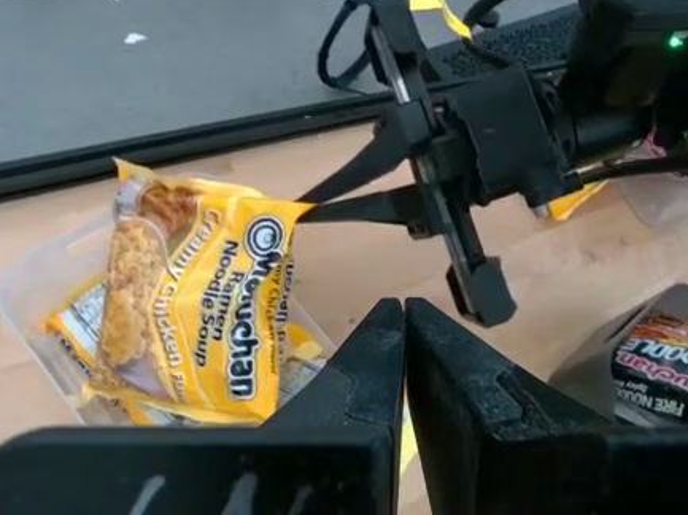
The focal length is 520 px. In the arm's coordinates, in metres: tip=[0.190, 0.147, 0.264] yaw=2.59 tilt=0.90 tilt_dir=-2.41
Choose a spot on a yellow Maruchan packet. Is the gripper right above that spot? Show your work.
Yellow Maruchan packet: pixel (205, 301)
Where the gripper would land: (235, 452)
Offset right in the image ~ -0.036 m
Offset up in the image ~ 0.065 m
Image right, in the arm's axes = (cos(yaw), sin(yaw)) = (cos(2.59), sin(2.59)) = (-0.852, 0.524)
Image up, in the arm's axes = (-sin(yaw), cos(yaw)) = (-0.524, -0.852)
Move = offset right * image right + offset up * image up = -0.036 * (-0.852, 0.524) + 0.065 * (-0.524, -0.852) = (-0.003, -0.074) m
New position = tip + move = (0.190, 0.147) + (-0.003, -0.074) = (0.187, 0.073) m
Length of the move = sqrt((-0.003)**2 + (-0.074)**2) = 0.074 m
Lined up (within 0.02 m)? 0.074 >= 0.02, so no
